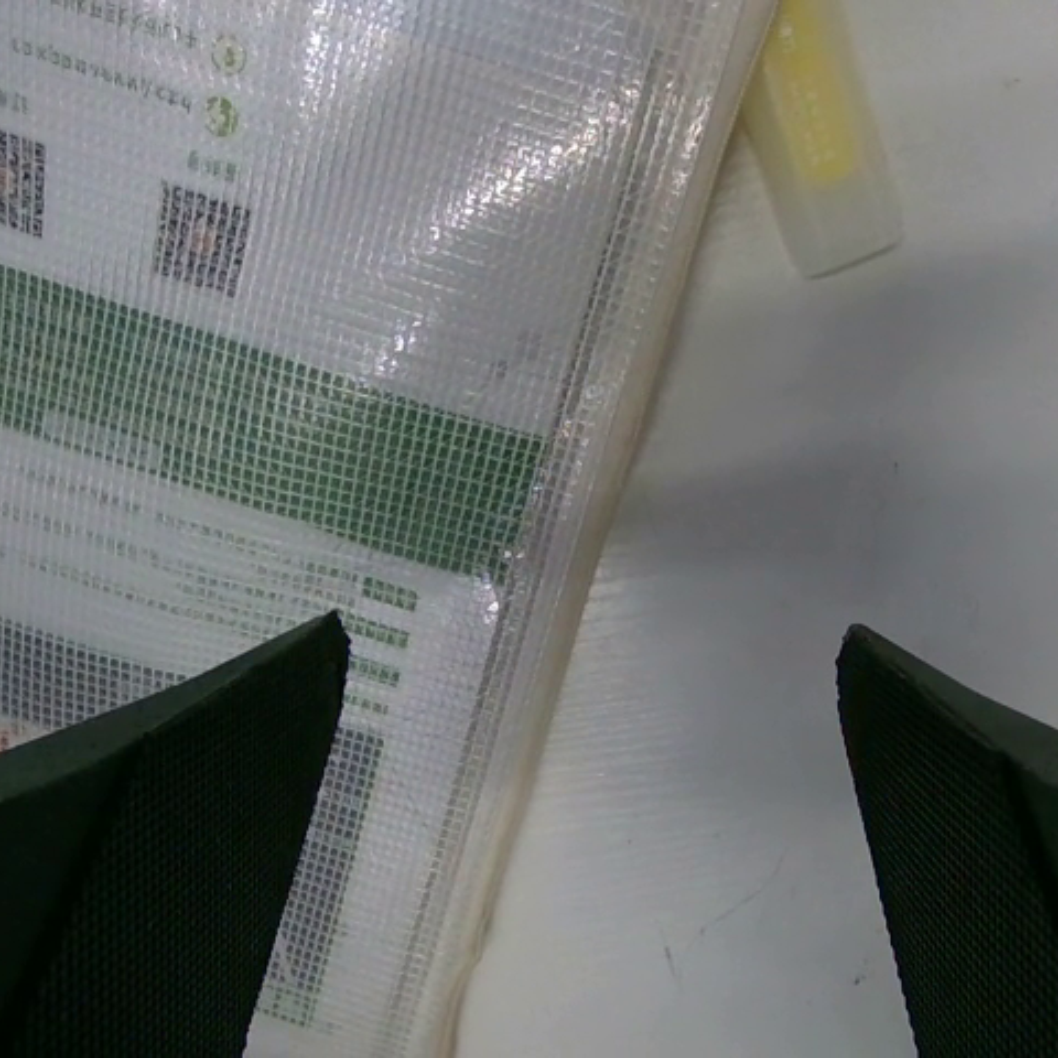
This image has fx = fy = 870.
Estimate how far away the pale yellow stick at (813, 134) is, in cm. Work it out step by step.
Physical span ≈ 2.6 cm
Endpoints: (755, 152), (874, 117)
Span in the image = √((874 - 755)² + (152 - 117)²) = 124 px
Depth = focal length · physical span / span in the image = 870 · 2.6 / 124 = 18.2 cm
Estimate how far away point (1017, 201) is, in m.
0.186
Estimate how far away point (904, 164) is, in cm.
18.5
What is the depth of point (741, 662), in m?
0.220
